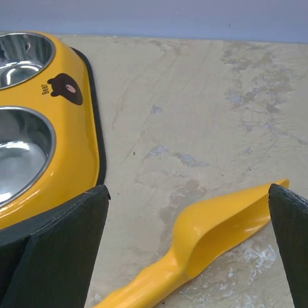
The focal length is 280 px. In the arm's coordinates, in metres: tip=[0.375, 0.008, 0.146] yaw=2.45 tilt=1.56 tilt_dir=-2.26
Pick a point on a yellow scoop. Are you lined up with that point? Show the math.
Yellow scoop: at (214, 224)
Going straight down, the gripper lands at: (190, 272)
Offset right in the picture ~ 0.019 m
Offset up in the picture ~ 0.026 m
Picture right, in the arm's axes = (cos(yaw), sin(yaw)) = (cos(2.45), sin(2.45)) = (-0.770, 0.638)
Picture up, in the arm's axes = (-sin(yaw), cos(yaw)) = (-0.638, -0.770)
Move = offset right * picture right + offset up * picture up = 0.019 * (-0.770, 0.638) + 0.026 * (-0.638, -0.770) = (-0.031, -0.008) m
Target = tip + move = (0.375, 0.008) + (-0.031, -0.008) = (0.344, 0.000) m
Length of the move = sqrt((-0.031)**2 + (-0.008)**2) = 0.032 m
Lined up (within 0.02 m)? 0.032 >= 0.02, so no
